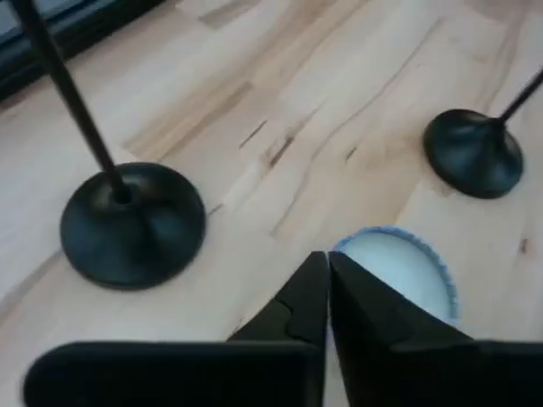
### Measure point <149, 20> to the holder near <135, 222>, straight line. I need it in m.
Around 0.187 m, point to point.

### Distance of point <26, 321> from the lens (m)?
It's about 0.178 m away.

